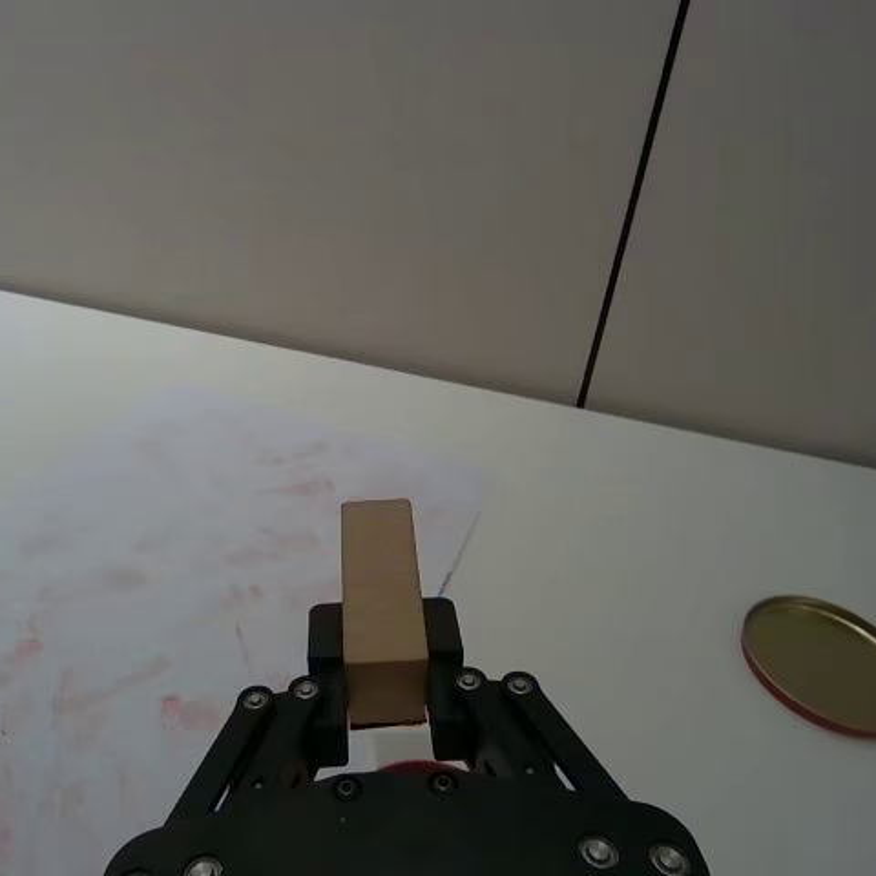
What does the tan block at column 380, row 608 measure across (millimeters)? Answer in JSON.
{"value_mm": 19}
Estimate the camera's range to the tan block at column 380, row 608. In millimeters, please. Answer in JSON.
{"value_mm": 163}
